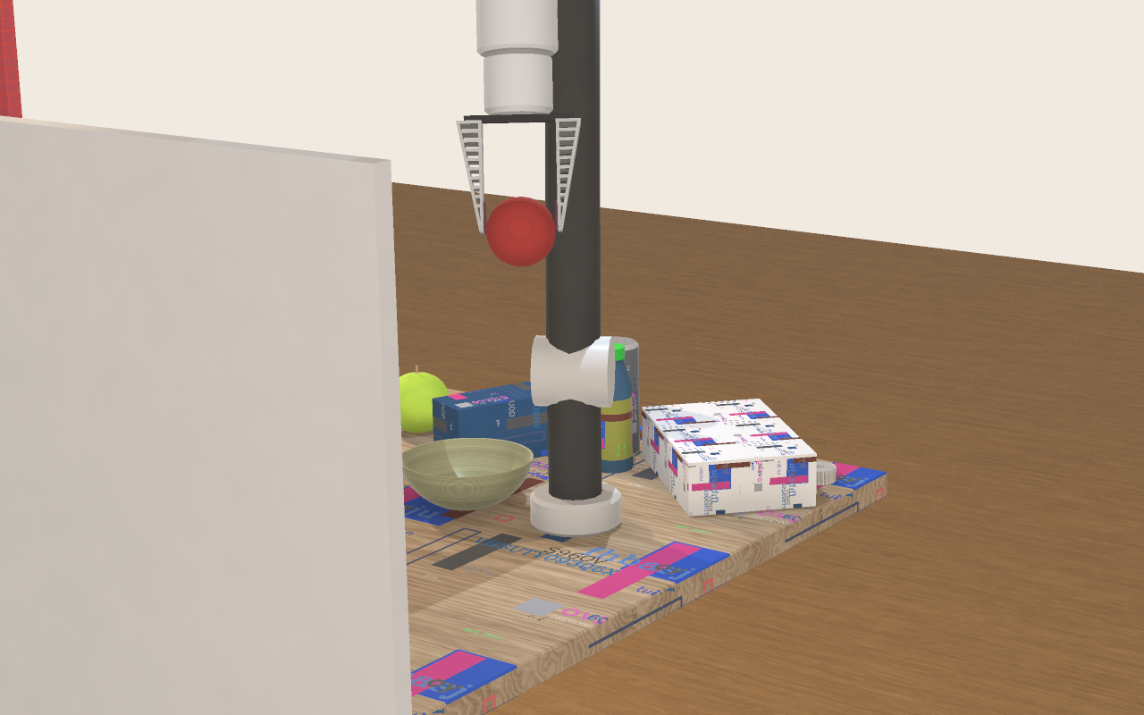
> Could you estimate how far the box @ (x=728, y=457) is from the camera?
7.6 ft.
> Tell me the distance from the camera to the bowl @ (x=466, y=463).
8.0 ft.
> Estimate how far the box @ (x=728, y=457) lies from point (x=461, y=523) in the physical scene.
1.0 ft.
